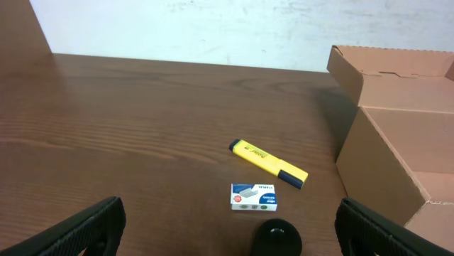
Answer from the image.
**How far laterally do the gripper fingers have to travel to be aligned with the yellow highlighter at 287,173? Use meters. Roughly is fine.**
right by 0.08

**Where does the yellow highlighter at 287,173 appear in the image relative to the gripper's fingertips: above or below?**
above

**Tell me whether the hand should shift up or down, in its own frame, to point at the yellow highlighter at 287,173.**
down

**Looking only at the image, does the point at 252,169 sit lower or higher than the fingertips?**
higher

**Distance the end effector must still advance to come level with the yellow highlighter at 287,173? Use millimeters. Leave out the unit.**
174

